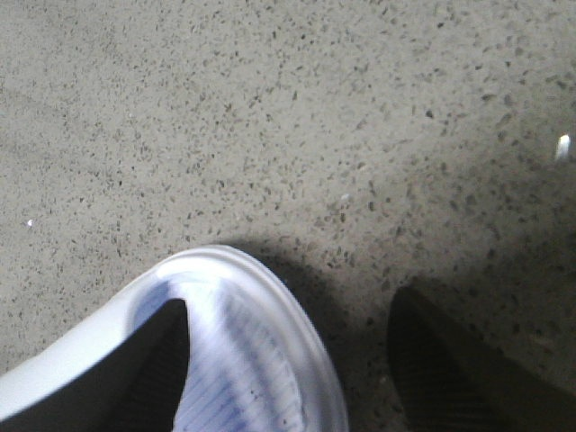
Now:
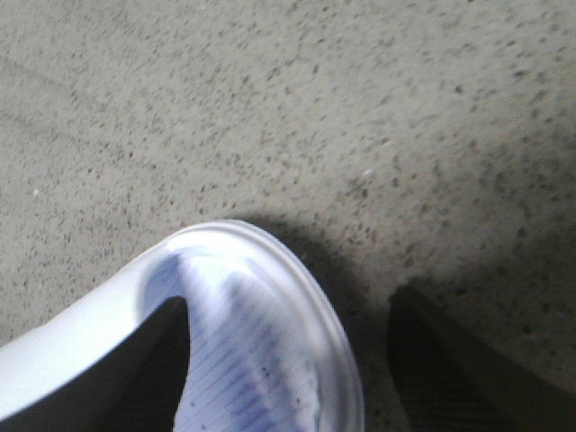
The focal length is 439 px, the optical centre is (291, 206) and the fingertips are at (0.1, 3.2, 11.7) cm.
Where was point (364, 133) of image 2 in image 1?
[342, 158]
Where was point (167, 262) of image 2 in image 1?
[157, 289]
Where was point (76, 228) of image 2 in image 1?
[68, 257]
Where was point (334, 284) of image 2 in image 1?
[315, 309]
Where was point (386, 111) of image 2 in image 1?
[362, 136]
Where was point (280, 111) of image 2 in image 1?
[261, 137]
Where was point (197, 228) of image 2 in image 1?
[184, 254]
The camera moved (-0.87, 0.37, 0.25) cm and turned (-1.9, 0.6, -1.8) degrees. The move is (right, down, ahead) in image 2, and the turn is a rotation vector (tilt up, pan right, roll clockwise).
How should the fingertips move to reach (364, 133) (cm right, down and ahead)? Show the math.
Same point in image 1: (342, 158)
Lens distortion: small
With the camera's turn undone = (342, 158) rotated by (1.9, -0.6, 1.8) degrees = (339, 145)
Shift in x = 339 − 364 = -25 px
Pixels from centre = 339 − 291 = 48 px
Depth = (focal length × move right − pixels from centre × move ahead) ÷ shift = (439 × (-0.87) − 48 × 0.25) ÷ (-25) = (-381.93 − 12) ÷ (-25) = -393.93 ÷ (-25) = 15.8 cm
Right of the camera = (x − centre x) × depth ÷ focal length = (364 − 291) × 15.8 ÷ 439 = 2.6 cm
Down from the camera = (y − centre y) × depth ÷ focal length = (133 − 206) × 15.8 ÷ 439 = -2.6 cm
From the fingertips = (right, down, depth) − fingertips = (2.6, -2.6, 15.8) − (0.1, 3.2, 11.7) = (2.5, -5.8, 4.1) cm
Between the fingers? no
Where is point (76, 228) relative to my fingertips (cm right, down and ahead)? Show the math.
Same point in image 1: (68, 257)
Lens distortion: small
With the camera's turn undone = (68, 257) rotated by (1.9, -0.6, 1.8) degrees = (62, 235)
Shift in x = 62 − 76 = -14 px
Pixels from centre = 62 − 291 = -229 px
Depth = (focal length × move right − pixels from centre × move ahead) ÷ shift = (439 × (-0.87) − (-229) × 0.25) ÷ (-14) = (-381.93 − (-57.25)) ÷ (-14) = -324.68 ÷ (-14) = 23.2 cm
Right of the camera = (x − centre x) × depth ÷ focal length = (76 − 291) × 23.2 ÷ 439 = -11.4 cm
Down from the camera = (y − centre y) × depth ÷ focal length = (228 − 206) × 23.2 ÷ 439 = 1.2 cm
From the fingertips = (right, down, depth) − fingertips = (-11.4, 1.2, 23.2) − (0.1, 3.2, 11.7) = (-11.5, -2.0, 11.5) cm
Between the fingers? no
